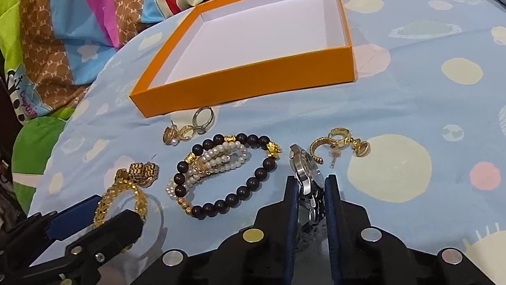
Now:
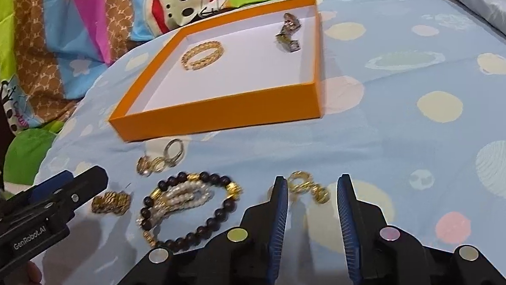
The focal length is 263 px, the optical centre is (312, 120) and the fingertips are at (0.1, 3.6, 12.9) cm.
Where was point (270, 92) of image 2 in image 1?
[301, 57]
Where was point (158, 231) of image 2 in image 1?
[191, 197]
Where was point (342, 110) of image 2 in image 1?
[373, 74]
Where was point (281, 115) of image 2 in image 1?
[312, 80]
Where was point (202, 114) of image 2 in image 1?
[229, 83]
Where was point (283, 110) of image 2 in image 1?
[315, 74]
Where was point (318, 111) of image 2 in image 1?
[353, 73]
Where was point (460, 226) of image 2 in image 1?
[491, 174]
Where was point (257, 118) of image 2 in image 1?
[288, 84]
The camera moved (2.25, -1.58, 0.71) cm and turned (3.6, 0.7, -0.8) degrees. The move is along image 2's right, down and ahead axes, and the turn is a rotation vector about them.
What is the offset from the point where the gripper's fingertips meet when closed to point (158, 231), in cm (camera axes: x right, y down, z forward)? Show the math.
In image 1: (191, 197)
Lens distortion: too large to triangulate
Depth ≈ 14.5 cm
Right of the camera ≈ -10.5 cm
Down from the camera ≈ 7.6 cm
From the fingertips = (right, down, depth) - fingertips = (-10.5, 7.6, 14.5) - (0.1, 3.6, 12.9) = (-10.6, 4.0, 1.6) cm
Between the fingers? no
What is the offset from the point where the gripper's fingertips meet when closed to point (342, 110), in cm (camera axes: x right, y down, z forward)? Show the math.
In image 1: (373, 74)
Lens distortion: small
Corrected for the turn = (373, 74) rotated by (-3.6, -0.7, 0.8) degrees = (370, 92)
Shift in x = 370 - 342 = 28 px
Pixels from centre = 370 - 312 = 58 px
Depth = (focal length × move right - pixels from centre × move ahead) / shift = (263 × 2.25 - 58 × 0.71) / 28 = (591.75 - 41.18) / 28 = 550.57 / 28 = 19.7 cm
Right of the camera = (x - centre x) × depth / focal length = (342 - 312) × 19.7 / 263 = 2.2 cm
Down from the camera = (y - centre y) × depth / focal length = (110 - 120) × 19.7 / 263 = -0.7 cm
From the fingertips = (right, down, depth) - fingertips = (2.2, -0.7, 19.7) - (0.1, 3.6, 12.9) = (2.1, -4.3, 6.8) cm
Between the fingers? no
